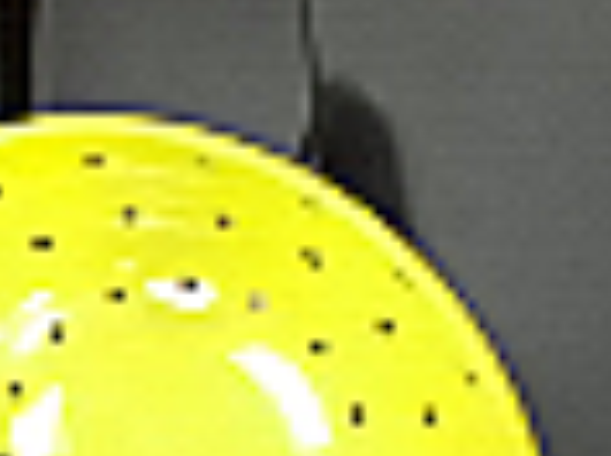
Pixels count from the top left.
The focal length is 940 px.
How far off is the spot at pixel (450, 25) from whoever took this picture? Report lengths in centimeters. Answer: 43.2 centimeters
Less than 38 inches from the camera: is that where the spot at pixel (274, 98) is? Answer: yep
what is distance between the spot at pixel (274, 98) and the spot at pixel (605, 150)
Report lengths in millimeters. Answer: 183 millimeters
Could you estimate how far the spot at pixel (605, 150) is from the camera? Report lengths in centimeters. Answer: 39.6 centimeters
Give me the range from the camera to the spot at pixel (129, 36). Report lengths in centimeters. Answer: 55.6 centimeters
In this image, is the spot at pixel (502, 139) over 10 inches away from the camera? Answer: yep
